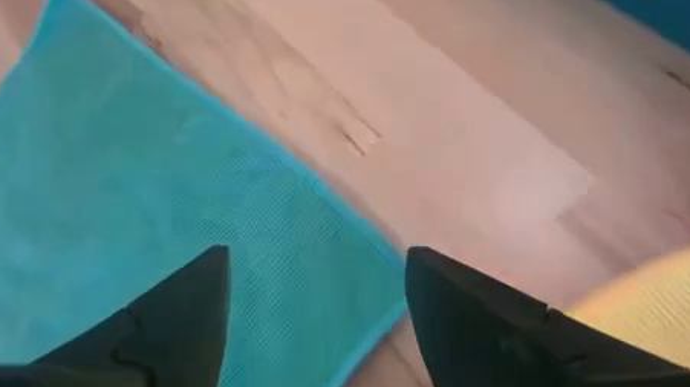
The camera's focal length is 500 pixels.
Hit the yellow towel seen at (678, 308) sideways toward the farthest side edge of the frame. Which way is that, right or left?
Left
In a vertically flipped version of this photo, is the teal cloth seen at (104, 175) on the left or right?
Left
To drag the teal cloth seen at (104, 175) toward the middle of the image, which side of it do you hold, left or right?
Right
